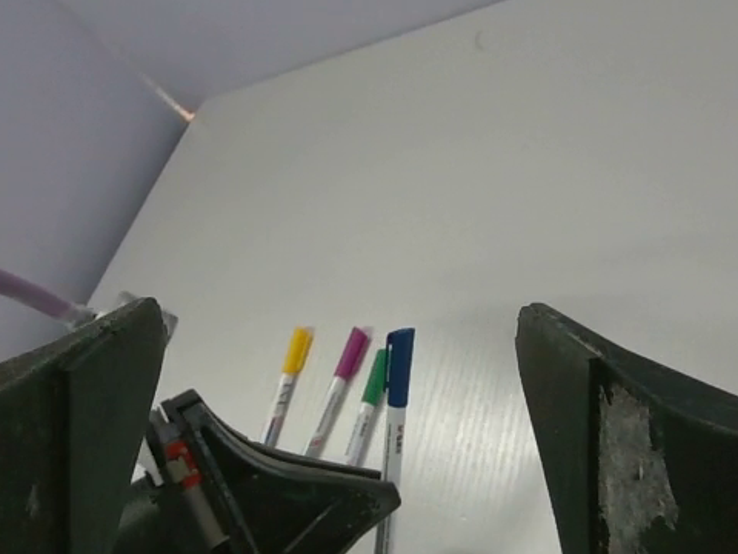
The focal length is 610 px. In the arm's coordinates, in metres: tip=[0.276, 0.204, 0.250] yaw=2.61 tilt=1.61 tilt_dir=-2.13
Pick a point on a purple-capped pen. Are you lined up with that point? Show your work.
Purple-capped pen: at (340, 376)
Where the gripper would land if lowered straight down: (624, 547)
Offset right in the image ~ -0.166 m
Offset up in the image ~ 0.142 m
Image right, in the arm's axes = (cos(yaw), sin(yaw)) = (cos(2.61), sin(2.61)) = (-0.862, 0.507)
Image up, in the arm's axes = (-sin(yaw), cos(yaw)) = (-0.507, -0.862)
Move = offset right * image right + offset up * image up = -0.166 * (-0.862, 0.507) + 0.142 * (-0.507, -0.862) = (0.071, -0.207) m
Goal = tip + move = (0.276, 0.204) + (0.071, -0.207) = (0.347, -0.003) m
Length of the move = sqrt(0.071**2 + (-0.207)**2) = 0.219 m
Lined up (within 0.02 m)? 0.219 >= 0.02, so no
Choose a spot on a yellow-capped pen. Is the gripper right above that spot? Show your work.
Yellow-capped pen: at (288, 376)
Where the gripper would land if lowered straight down: (624, 547)
Offset right in the image ~ -0.219 m
Offset up in the image ~ 0.159 m
Image right, in the arm's axes = (cos(yaw), sin(yaw)) = (cos(2.61), sin(2.61)) = (-0.862, 0.507)
Image up, in the arm's axes = (-sin(yaw), cos(yaw)) = (-0.507, -0.862)
Move = offset right * image right + offset up * image up = -0.219 * (-0.862, 0.507) + 0.159 * (-0.507, -0.862) = (0.108, -0.248) m
Goal = tip + move = (0.276, 0.204) + (0.108, -0.248) = (0.384, -0.044) m
Length of the move = sqrt(0.108**2 + (-0.248)**2) = 0.270 m
Lined up (within 0.02 m)? 0.270 >= 0.02, so no
